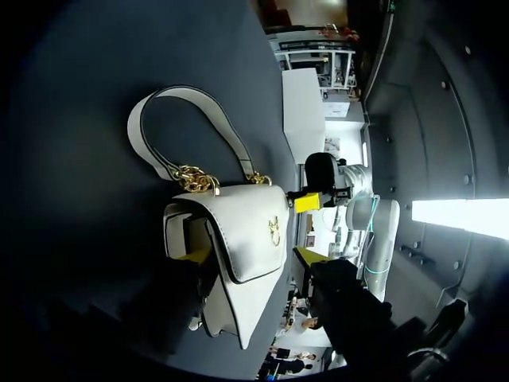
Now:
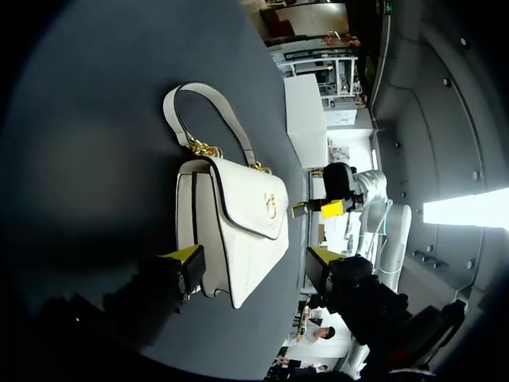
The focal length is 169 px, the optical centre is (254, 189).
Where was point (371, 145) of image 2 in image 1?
[361, 138]
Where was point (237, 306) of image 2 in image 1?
[245, 346]
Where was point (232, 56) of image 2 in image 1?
[232, 48]
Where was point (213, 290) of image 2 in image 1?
[218, 330]
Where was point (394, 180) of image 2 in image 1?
[382, 175]
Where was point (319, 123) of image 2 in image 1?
[318, 122]
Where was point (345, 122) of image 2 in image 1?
[337, 114]
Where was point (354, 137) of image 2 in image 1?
[345, 129]
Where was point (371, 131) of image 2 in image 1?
[363, 125]
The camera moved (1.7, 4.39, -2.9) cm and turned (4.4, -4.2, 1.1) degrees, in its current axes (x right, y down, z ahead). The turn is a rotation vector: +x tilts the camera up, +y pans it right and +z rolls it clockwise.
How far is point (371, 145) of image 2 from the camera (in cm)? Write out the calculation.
Same point in image 1: (361, 138)
Lens distortion: too large to triangulate
Estimated depth ~ 487.2 cm
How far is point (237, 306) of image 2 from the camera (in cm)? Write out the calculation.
Same point in image 1: (245, 346)
Lens distortion: too large to triangulate
Estimated depth ~ 11.9 cm
